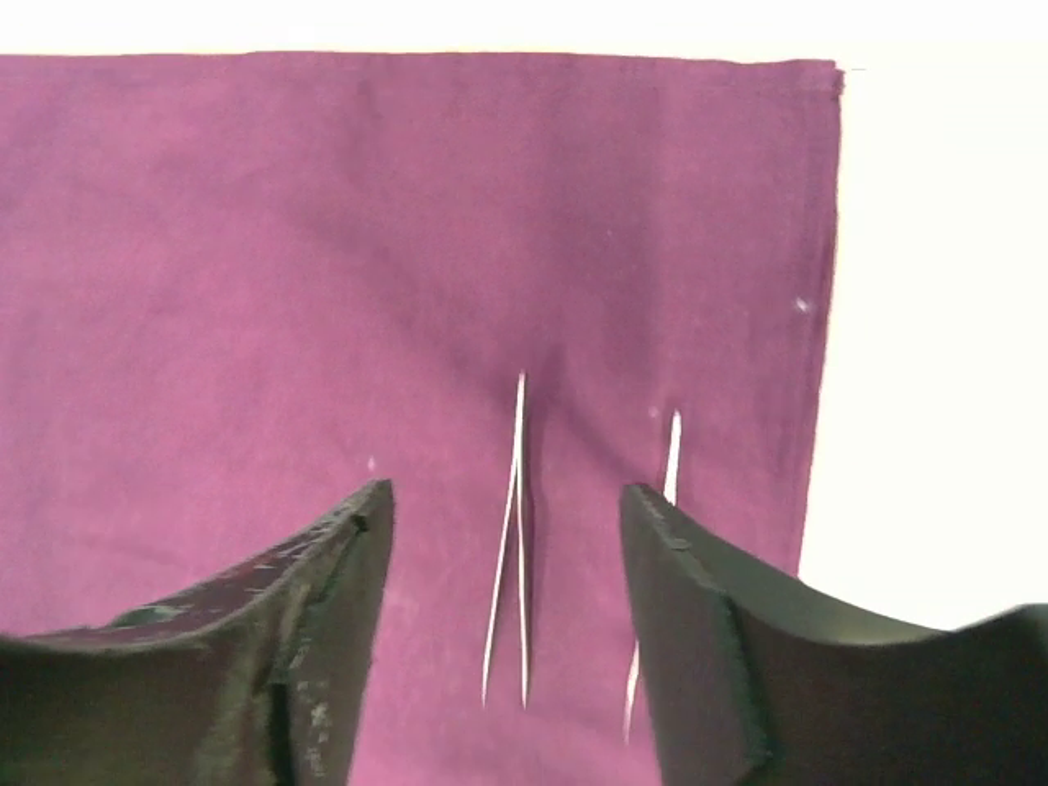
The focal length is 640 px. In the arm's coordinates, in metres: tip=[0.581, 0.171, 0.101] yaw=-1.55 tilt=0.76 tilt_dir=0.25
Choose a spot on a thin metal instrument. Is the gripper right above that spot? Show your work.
Thin metal instrument: pixel (675, 426)
Where the gripper would land: (553, 431)
Gap right in the picture ~ 0.040 m
Gap up in the picture ~ 0.003 m
Picture right, in the arm's axes = (cos(yaw), sin(yaw)) = (cos(-1.55), sin(-1.55)) = (0.021, -1.000)
Picture up, in the arm's axes = (-sin(yaw), cos(yaw)) = (1.000, 0.021)
Move = gap right * picture right + gap up * picture up = 0.040 * (0.021, -1.000) + 0.003 * (1.000, 0.021) = (0.004, -0.040) m
Target = tip + move = (0.581, 0.171) + (0.004, -0.040) = (0.585, 0.131) m
Length of the move = sqrt(0.004**2 + (-0.040)**2) = 0.040 m
Lined up (within 0.02 m)? 0.040 >= 0.02, so no
